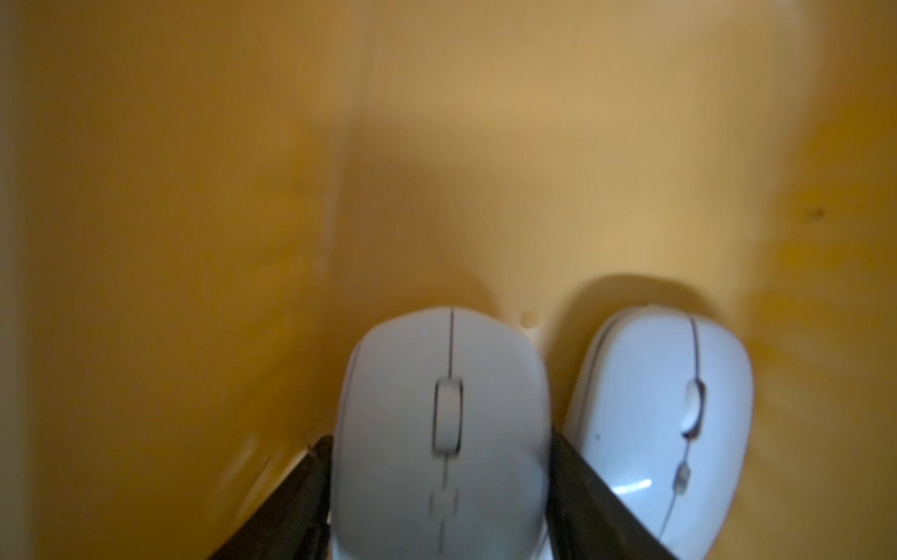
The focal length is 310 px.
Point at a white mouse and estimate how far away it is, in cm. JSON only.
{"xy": [444, 438], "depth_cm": 7.6}
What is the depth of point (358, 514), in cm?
7.3
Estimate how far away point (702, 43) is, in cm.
9.4
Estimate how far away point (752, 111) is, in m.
0.099
